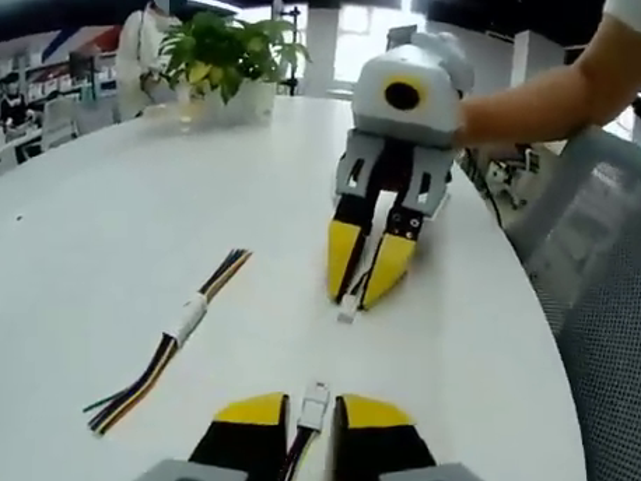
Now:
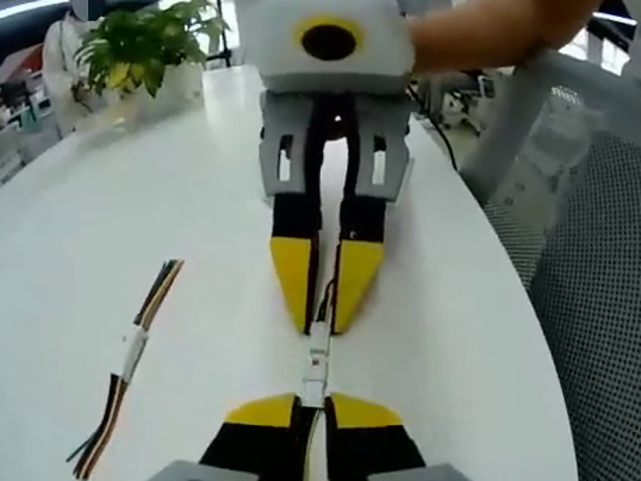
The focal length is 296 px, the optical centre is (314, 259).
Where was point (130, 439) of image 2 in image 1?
[169, 398]
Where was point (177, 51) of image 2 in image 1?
[252, 66]
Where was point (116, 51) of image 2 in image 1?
[199, 50]
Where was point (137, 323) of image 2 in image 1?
[202, 293]
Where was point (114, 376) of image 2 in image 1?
[166, 336]
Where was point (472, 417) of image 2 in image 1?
[497, 428]
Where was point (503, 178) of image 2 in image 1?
[538, 246]
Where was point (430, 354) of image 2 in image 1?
[466, 371]
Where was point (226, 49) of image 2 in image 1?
[292, 77]
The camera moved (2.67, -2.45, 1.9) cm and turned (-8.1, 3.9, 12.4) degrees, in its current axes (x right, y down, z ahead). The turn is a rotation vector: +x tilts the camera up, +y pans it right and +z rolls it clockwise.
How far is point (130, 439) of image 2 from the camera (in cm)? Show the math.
In image 1: (169, 398)
Lens distortion: too large to triangulate
Depth: about 10.4 cm
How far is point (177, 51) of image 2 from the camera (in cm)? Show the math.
In image 1: (252, 66)
Lens distortion: too large to triangulate
Depth: about 50.4 cm
